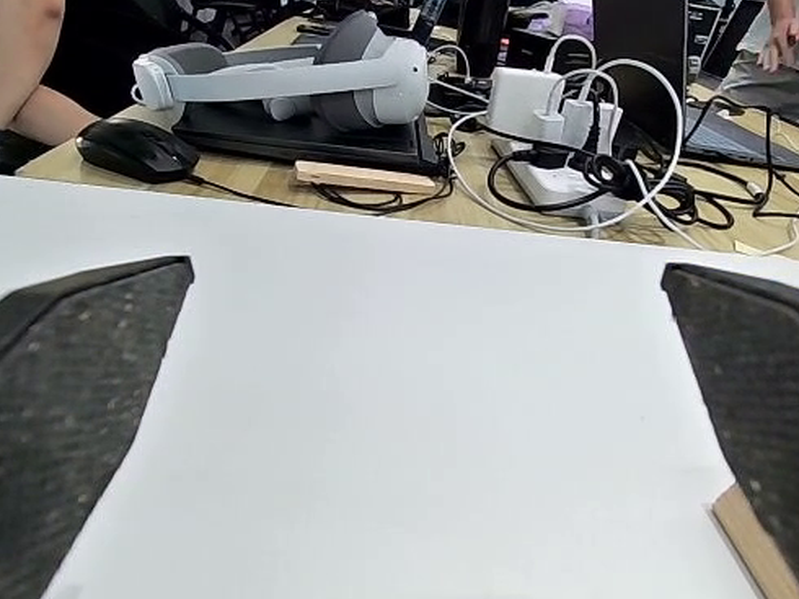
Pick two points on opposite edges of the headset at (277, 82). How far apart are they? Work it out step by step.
True size ≈ 28.9 cm
Edges: (137, 101), (426, 62)
Size in the image = sqrt((426 - 137)^2 + (101 - 62)^2) = 292 px
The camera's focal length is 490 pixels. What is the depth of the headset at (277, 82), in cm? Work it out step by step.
Distance = focal length * true size / size in the image = 490 * 28.9 / 292 = 48.5 cm
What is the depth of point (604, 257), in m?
0.41
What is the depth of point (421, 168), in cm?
50.4
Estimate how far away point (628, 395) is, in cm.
27.4
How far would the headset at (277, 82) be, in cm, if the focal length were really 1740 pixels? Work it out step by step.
Distance = focal length * true size / size in the image = 1740 * 28.9 / 292 = 172.2 cm
